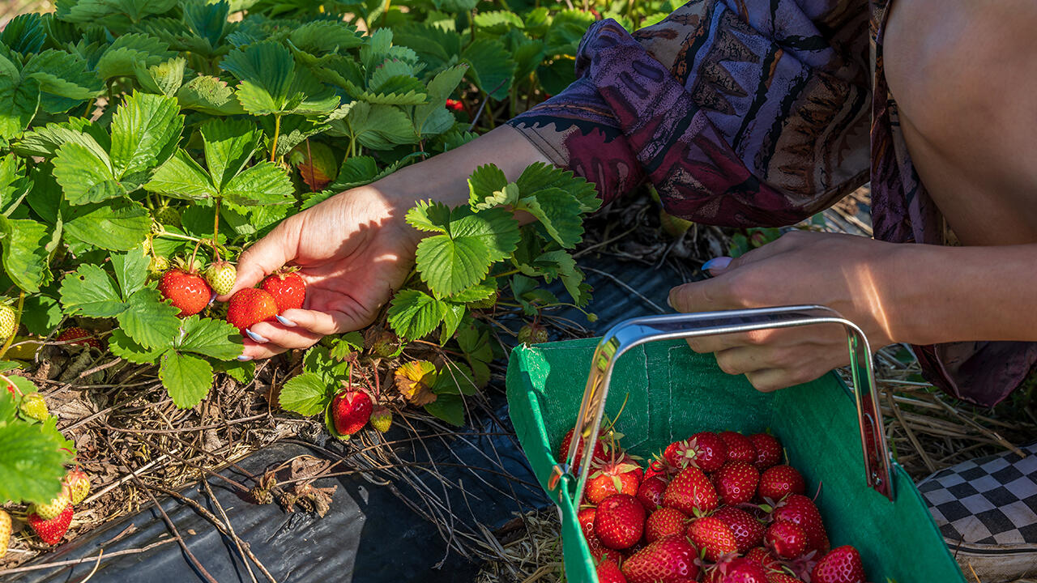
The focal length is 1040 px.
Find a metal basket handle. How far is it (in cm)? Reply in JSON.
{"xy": [715, 327], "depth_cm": 43.9}
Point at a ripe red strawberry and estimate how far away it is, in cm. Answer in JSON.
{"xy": [697, 453], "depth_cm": 58.1}
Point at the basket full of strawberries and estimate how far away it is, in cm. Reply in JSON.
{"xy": [715, 469], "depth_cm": 58.0}
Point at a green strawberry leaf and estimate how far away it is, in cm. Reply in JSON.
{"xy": [144, 133], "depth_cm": 56.6}
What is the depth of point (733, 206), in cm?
68.3
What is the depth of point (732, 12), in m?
0.655
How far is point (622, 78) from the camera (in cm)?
66.8
